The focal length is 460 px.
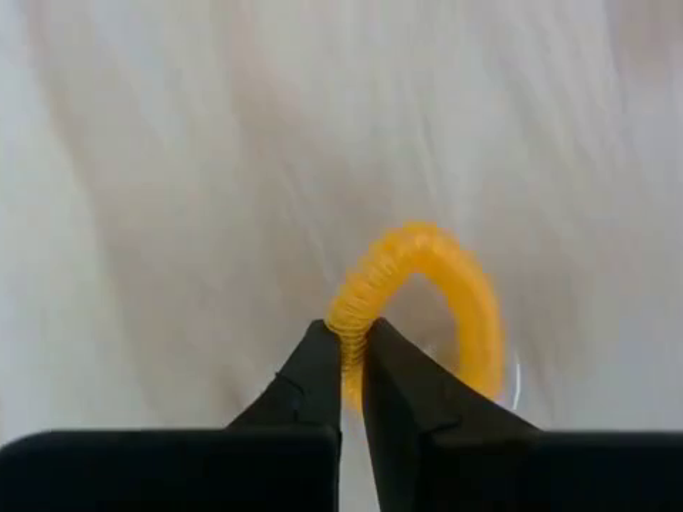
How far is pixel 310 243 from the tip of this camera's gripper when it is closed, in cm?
2.8

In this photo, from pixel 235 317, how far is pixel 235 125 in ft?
0.171

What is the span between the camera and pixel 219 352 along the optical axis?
0.127 m

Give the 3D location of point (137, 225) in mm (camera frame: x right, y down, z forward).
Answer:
(-57, -9, 124)

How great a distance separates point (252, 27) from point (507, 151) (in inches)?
2.87

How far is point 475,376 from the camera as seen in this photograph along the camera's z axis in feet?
0.397

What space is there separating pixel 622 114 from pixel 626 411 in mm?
77

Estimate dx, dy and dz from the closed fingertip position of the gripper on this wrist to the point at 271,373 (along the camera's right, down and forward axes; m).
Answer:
(-0.021, 0.014, 0.018)

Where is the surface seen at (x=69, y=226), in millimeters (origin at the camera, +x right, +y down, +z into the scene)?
(-78, -8, 124)

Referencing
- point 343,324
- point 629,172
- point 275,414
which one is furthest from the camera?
point 629,172

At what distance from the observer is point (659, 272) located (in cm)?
12.3

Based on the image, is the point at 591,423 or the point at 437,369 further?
the point at 591,423

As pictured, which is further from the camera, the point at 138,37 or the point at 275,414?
the point at 138,37

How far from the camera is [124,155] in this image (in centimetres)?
12.2

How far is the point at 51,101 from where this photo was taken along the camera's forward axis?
12.1 cm

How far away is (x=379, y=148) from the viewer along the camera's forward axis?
0.398ft

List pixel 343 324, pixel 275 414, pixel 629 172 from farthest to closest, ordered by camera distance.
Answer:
pixel 629 172
pixel 343 324
pixel 275 414

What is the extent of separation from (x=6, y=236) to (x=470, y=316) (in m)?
0.132

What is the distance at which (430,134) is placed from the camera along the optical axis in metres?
0.121

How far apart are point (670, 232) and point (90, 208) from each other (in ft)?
0.503

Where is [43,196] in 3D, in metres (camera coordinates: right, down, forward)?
(-0.085, -0.017, 0.124)

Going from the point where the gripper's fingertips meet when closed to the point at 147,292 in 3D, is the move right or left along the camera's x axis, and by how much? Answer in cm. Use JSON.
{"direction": "left", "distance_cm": 5.6}

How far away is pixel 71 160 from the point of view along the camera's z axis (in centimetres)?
12.2

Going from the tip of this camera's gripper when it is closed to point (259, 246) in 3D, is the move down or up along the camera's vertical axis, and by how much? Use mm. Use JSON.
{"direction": "up", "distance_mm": 22}

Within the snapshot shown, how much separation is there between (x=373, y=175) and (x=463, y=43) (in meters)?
0.039

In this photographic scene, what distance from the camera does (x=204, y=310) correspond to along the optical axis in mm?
126

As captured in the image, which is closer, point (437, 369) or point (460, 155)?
point (437, 369)
